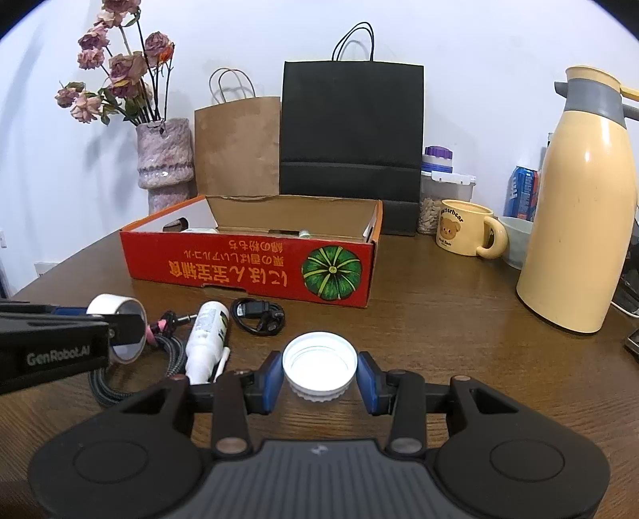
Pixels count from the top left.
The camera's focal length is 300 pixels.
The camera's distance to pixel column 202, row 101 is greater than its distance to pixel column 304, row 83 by 0.117 metres.
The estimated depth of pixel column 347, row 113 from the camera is 0.454 metres.
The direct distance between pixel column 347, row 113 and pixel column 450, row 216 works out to 0.252 metres.
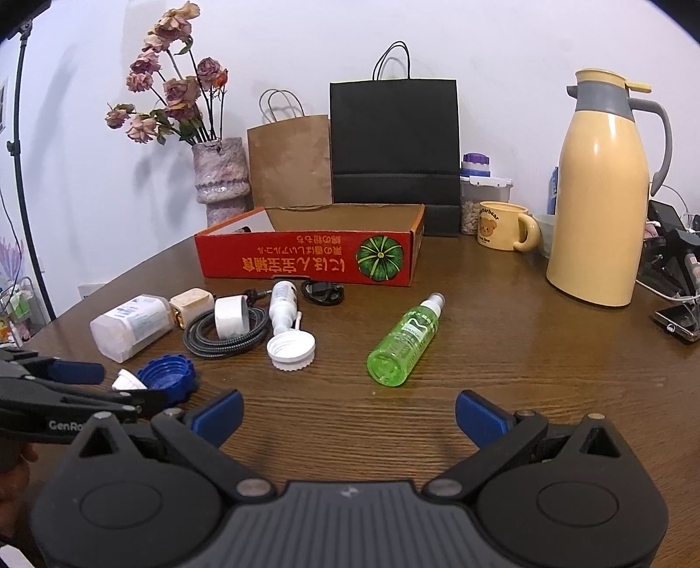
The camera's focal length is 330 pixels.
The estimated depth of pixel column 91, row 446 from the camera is 0.060 metres.
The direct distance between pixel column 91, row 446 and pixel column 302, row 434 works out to 0.155 metres.
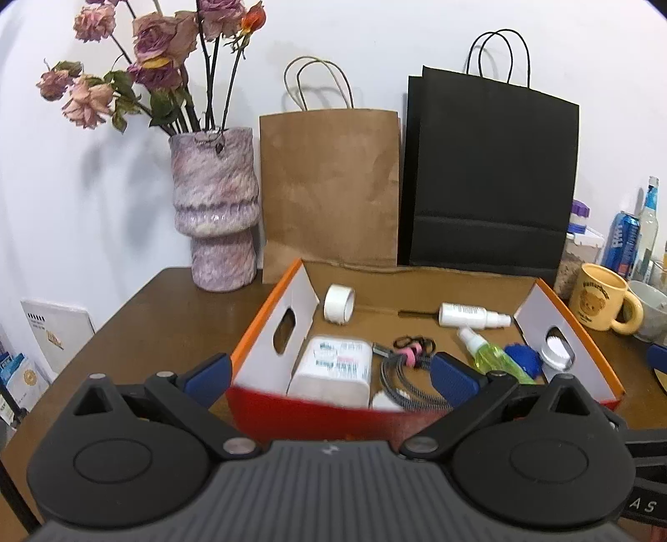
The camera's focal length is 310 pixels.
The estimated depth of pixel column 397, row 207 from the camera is 0.434 metres.
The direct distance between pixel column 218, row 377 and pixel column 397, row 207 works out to 0.374 metres.
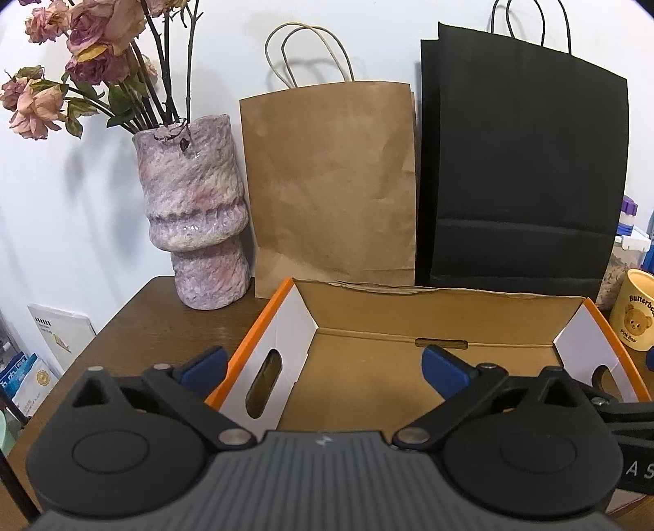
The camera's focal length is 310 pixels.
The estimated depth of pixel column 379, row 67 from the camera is 0.313 metres.
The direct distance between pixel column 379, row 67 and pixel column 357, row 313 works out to 0.300 metres.
